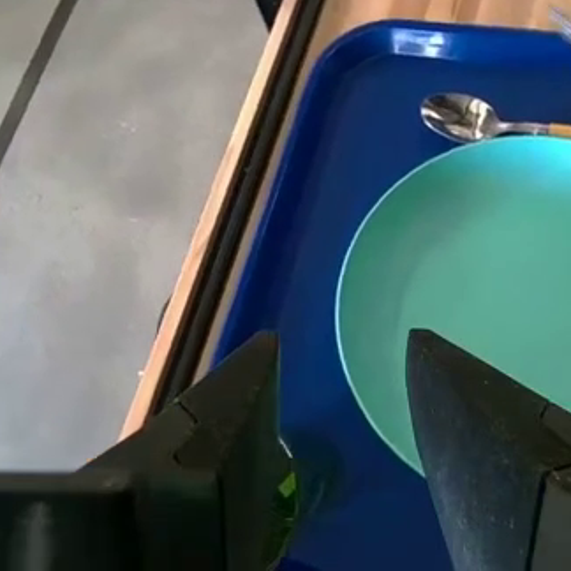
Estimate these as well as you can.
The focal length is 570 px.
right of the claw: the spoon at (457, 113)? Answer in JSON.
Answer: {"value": true}
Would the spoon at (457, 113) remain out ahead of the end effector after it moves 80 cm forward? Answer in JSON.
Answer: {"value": false}
